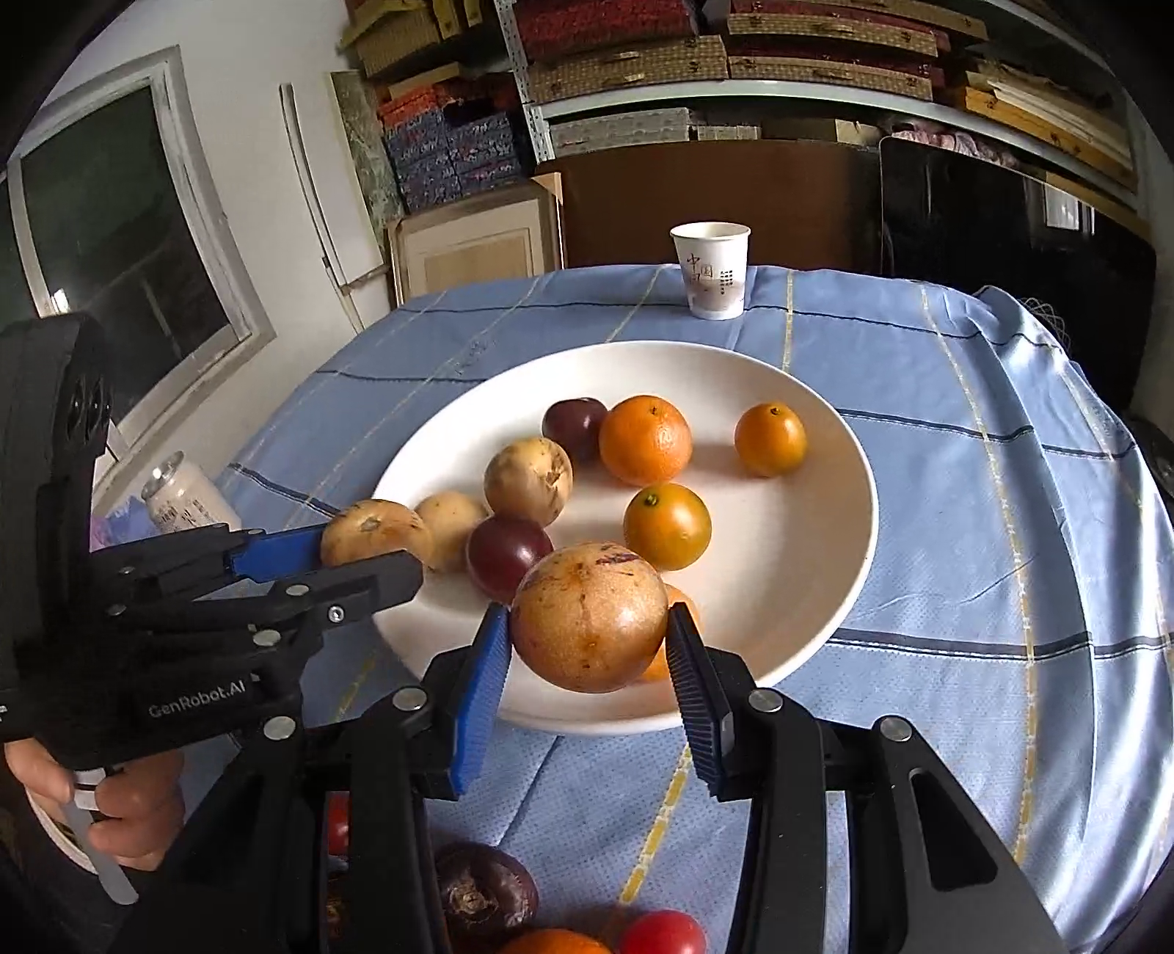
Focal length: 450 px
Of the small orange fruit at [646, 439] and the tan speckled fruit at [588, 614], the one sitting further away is the small orange fruit.
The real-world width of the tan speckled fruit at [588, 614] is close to 4.0 cm.
